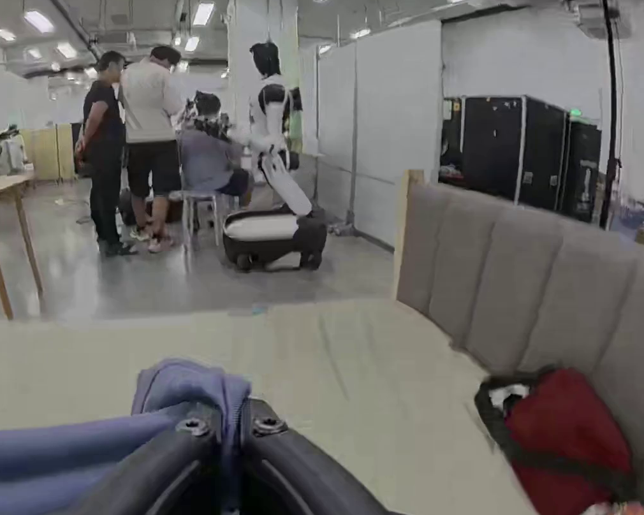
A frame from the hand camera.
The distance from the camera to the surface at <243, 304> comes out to 1.98 m.
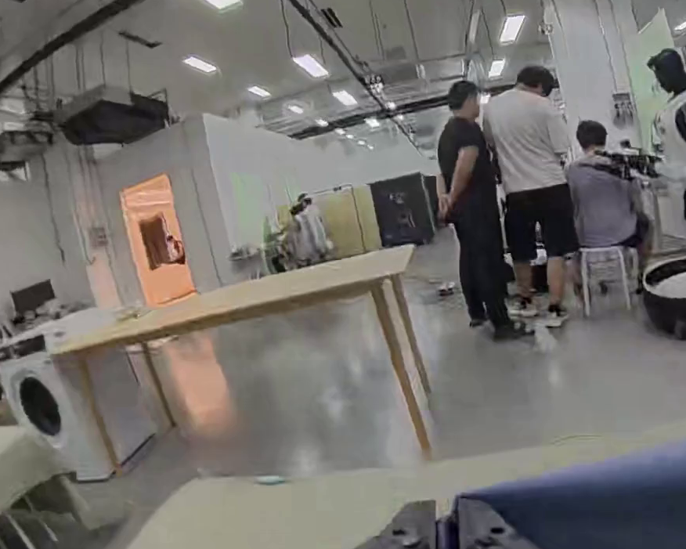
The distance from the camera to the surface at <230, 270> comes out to 6.92 m.
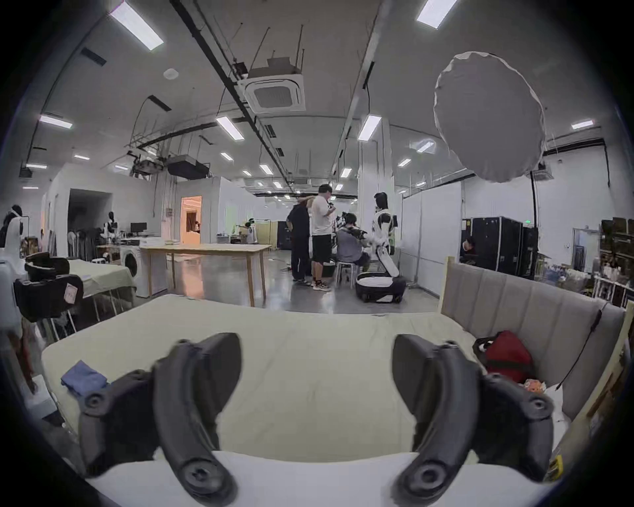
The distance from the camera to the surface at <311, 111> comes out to 5.02 m.
